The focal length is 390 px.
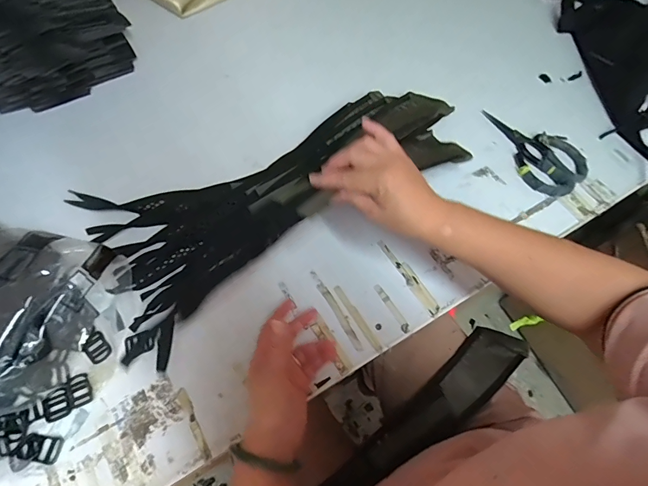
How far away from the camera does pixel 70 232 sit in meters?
0.537

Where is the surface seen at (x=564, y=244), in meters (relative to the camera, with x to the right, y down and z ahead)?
(0.242, 0.001, 0.393)

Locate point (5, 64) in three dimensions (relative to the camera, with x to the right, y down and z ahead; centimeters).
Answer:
(-44.2, -24.8, 54.3)

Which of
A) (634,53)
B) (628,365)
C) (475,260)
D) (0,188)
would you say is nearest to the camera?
(628,365)

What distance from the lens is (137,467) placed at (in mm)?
430

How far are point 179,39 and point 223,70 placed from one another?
0.099 m

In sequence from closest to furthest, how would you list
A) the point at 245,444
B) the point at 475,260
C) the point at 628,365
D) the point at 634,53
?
the point at 628,365 → the point at 245,444 → the point at 475,260 → the point at 634,53

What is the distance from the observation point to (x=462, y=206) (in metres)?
0.410

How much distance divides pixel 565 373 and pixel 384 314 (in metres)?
0.952

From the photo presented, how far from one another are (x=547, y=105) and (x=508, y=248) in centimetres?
47.6

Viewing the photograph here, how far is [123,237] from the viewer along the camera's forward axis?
0.531 metres

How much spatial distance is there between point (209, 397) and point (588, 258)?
1.423ft

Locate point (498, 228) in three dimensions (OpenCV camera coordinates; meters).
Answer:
(0.179, -0.015, 0.403)

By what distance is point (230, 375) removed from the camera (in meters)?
0.477

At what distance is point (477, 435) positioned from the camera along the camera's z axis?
1.394 feet

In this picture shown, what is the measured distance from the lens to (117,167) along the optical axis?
58.7cm

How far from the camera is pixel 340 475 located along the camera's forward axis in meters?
0.473

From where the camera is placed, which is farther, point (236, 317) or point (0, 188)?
point (0, 188)

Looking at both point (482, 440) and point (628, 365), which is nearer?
point (628, 365)

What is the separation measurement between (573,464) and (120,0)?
0.925 metres

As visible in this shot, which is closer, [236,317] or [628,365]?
[628,365]

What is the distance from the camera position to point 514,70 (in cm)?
75.5

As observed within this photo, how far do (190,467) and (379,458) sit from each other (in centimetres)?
22.1
